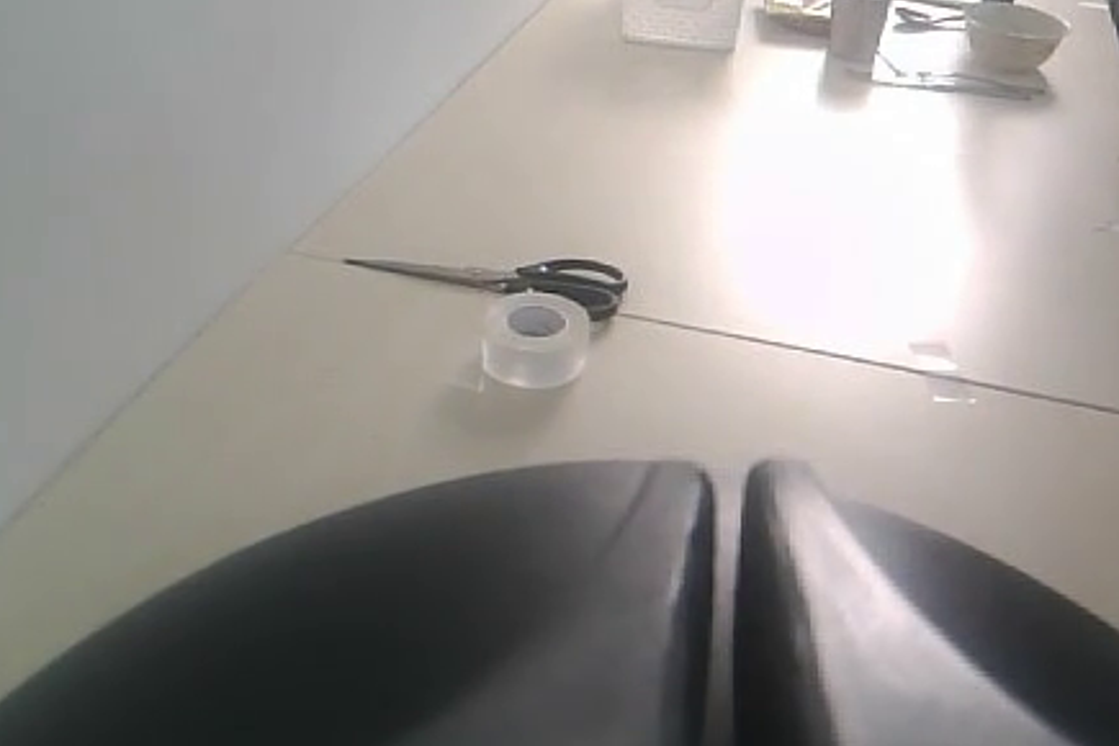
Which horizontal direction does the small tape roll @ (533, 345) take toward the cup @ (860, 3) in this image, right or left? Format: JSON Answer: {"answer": "right"}
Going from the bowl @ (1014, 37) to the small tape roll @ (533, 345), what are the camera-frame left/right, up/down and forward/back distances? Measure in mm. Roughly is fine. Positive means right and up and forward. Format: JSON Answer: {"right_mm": -424, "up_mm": -296, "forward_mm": -599}
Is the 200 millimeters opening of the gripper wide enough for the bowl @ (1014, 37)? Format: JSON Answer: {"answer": true}
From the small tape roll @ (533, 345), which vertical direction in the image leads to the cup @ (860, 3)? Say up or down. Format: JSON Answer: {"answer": "up"}
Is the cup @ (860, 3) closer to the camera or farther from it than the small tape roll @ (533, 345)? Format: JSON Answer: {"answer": "farther"}
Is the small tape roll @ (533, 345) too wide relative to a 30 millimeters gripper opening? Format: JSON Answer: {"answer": true}
